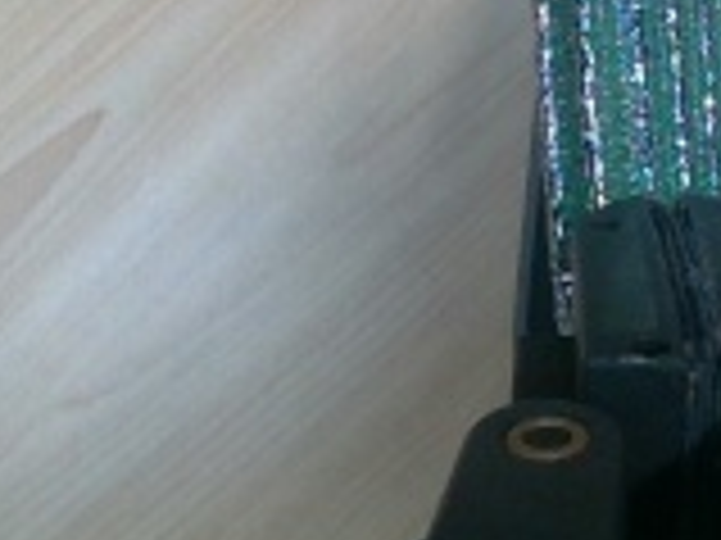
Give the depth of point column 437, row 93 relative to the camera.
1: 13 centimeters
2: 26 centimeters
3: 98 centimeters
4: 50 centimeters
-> 2
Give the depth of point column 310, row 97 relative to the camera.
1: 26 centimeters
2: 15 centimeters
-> 1
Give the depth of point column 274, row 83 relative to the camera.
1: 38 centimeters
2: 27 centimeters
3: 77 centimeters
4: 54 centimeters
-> 2
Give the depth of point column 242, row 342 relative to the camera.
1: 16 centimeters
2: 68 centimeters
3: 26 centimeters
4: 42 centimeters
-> 3
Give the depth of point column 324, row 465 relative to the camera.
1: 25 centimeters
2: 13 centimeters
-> 1
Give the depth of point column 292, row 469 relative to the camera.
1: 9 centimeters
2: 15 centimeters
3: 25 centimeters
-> 3
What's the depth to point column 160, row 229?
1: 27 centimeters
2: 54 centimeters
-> 1
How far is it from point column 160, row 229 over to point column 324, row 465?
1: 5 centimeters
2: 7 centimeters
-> 2
